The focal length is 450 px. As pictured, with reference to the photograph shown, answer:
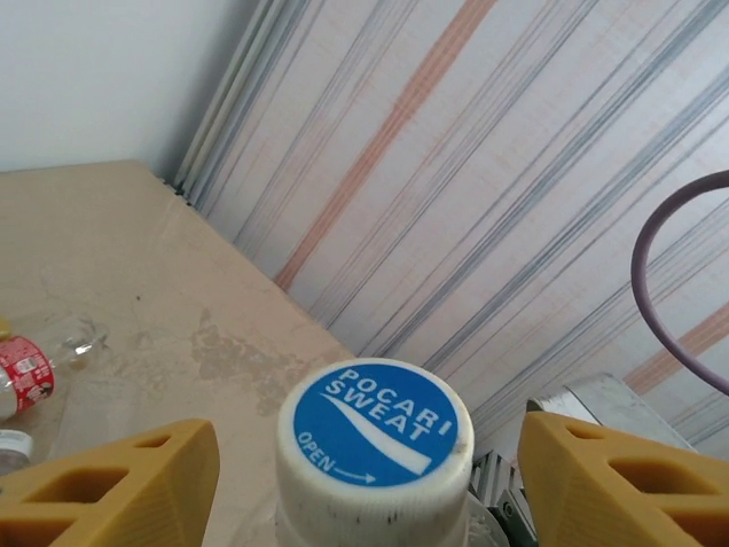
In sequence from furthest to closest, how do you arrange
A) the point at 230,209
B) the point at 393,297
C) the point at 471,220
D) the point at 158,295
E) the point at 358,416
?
the point at 230,209, the point at 393,297, the point at 471,220, the point at 158,295, the point at 358,416

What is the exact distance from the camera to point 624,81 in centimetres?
55.7

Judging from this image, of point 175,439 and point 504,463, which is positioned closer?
point 175,439

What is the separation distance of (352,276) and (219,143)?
33.4 cm

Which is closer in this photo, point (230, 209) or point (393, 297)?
point (393, 297)

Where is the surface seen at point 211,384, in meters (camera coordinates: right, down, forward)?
(-0.184, 0.134, 0.535)

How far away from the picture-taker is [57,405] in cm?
41.6

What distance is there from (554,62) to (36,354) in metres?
0.661

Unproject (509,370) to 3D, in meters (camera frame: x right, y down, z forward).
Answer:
(0.234, 0.157, 0.721)

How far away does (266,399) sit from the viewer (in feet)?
1.862

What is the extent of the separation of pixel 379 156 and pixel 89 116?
42.8 cm

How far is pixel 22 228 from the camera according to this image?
533 mm

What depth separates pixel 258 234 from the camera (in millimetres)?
816

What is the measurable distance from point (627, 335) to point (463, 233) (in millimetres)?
277

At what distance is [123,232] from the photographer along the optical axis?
24.74 inches

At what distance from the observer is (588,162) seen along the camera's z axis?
597 millimetres

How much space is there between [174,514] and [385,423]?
1.59 inches

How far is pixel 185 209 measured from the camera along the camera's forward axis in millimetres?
752

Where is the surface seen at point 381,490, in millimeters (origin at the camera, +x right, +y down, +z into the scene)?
(2, 31, 63)

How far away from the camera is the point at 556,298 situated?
0.664 meters

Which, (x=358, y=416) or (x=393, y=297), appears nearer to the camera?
(x=358, y=416)

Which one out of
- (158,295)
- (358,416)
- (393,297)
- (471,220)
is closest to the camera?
(358,416)

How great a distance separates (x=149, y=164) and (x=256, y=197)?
0.213 m
